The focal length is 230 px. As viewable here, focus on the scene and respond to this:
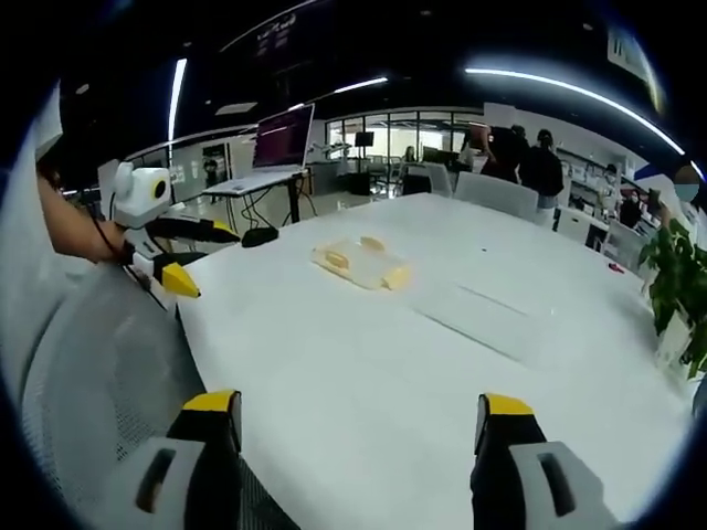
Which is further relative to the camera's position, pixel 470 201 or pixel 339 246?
pixel 470 201

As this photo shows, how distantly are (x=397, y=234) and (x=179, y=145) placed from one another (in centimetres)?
628.0

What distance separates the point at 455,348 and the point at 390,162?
18.056 ft

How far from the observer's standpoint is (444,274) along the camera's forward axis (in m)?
0.401

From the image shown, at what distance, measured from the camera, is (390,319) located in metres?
0.303

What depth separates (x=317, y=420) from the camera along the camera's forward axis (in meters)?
0.183

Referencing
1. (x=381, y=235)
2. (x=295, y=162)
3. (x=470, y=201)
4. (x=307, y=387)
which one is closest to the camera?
(x=307, y=387)

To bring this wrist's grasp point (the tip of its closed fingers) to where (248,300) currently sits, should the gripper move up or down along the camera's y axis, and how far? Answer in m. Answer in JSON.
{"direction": "up", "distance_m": 0.027}

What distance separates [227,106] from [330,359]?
19.008ft

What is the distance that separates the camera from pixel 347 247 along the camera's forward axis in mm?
490

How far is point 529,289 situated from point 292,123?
0.837 metres

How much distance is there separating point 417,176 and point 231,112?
4.523 metres

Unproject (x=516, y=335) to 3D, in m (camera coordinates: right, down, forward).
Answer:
(0.223, 0.072, 0.259)

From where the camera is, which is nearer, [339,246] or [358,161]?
[339,246]

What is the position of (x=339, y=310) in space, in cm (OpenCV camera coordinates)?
(-2.0, 3.9, 32.0)

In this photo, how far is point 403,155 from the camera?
4924 mm

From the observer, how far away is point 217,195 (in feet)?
1.948

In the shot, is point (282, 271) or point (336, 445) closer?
point (336, 445)

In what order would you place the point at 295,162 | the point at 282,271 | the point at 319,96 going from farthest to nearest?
the point at 319,96 > the point at 295,162 > the point at 282,271

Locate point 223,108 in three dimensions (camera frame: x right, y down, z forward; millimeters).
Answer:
(-2933, -3914, 3497)

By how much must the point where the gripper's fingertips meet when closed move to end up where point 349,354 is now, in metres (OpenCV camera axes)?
(-0.017, 0.025, 0.124)

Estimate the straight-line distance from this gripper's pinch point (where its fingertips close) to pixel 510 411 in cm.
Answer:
7.9

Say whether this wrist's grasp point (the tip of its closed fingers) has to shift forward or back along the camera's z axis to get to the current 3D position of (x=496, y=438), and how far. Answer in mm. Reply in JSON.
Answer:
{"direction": "back", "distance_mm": 68}

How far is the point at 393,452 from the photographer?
0.155 m

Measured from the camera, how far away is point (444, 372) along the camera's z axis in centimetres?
22.4

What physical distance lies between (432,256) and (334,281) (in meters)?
0.215

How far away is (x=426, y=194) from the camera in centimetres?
112.9
